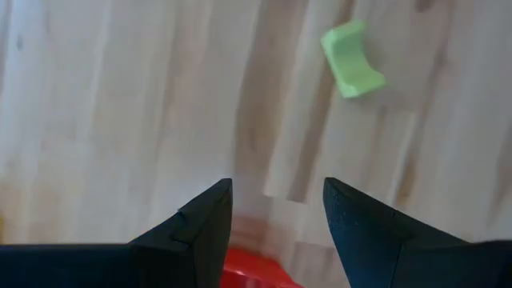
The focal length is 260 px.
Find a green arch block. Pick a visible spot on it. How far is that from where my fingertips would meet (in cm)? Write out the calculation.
Where the fingertips would meet: at (281, 191), depth ≈ 11.0 cm
Green arch block: at (352, 59), depth ≈ 24.1 cm
Ahead = object depth − fingertip depth = 24.1 − 11.0 = 13.1 cm
Right of the fingertips ≈ 7.8 cm
Down from the fingertips ≈ -10.0 cm
Total distance = √(ahead² + right² + down²) = √(13.1² + 7.8² + (-10.0)²) = 18.2 cm
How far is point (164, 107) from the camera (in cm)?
24.4
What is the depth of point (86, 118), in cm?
24.2
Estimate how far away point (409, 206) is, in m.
0.262
